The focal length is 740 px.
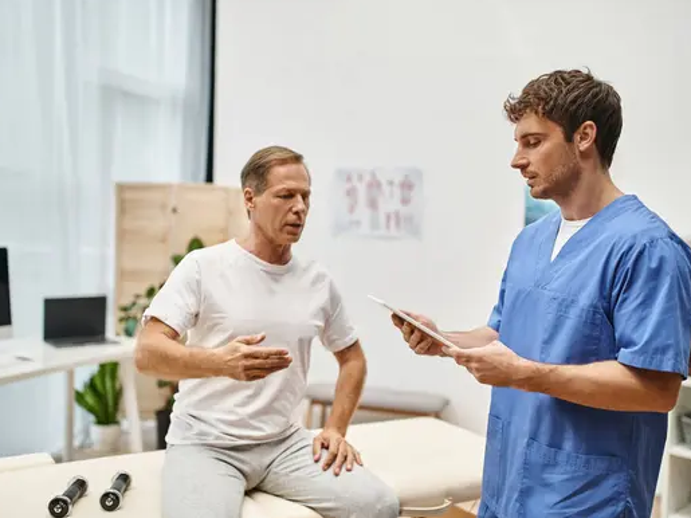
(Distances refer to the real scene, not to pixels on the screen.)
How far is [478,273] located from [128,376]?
6.43 ft

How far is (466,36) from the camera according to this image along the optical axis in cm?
415

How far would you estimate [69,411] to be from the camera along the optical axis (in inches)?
144

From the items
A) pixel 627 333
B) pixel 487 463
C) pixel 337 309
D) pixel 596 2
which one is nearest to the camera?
pixel 627 333

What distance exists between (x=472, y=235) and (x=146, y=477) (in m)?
2.57

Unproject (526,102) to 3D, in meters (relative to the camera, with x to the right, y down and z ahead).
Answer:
(0.38, -0.33, 1.54)

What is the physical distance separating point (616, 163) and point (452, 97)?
993 millimetres

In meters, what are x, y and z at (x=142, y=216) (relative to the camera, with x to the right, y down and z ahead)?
(-1.14, -0.24, 4.15)

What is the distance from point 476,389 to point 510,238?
0.88 metres

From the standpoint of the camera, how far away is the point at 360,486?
1926mm

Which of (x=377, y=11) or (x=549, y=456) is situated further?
(x=377, y=11)

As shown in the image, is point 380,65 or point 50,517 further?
point 380,65

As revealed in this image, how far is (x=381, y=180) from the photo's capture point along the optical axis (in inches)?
173

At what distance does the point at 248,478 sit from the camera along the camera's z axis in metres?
1.94

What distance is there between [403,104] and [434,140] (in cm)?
30

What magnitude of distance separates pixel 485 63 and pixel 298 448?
2767mm

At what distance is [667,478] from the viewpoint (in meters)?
3.21

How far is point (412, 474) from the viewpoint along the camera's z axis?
6.93 feet

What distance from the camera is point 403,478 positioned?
2.08 metres

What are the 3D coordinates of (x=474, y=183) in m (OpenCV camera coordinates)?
(0.72, -0.42, 4.15)

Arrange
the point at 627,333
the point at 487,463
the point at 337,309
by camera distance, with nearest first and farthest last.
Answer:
the point at 627,333 → the point at 487,463 → the point at 337,309

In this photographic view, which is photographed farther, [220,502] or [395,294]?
[395,294]

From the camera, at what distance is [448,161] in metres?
4.22
